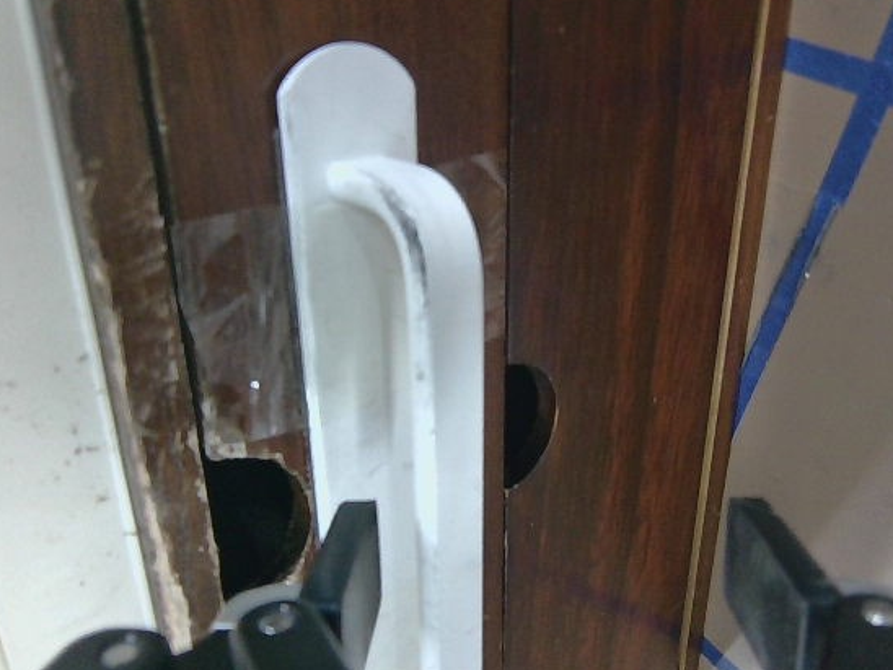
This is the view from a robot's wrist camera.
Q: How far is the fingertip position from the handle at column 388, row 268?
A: About 6.3 cm.
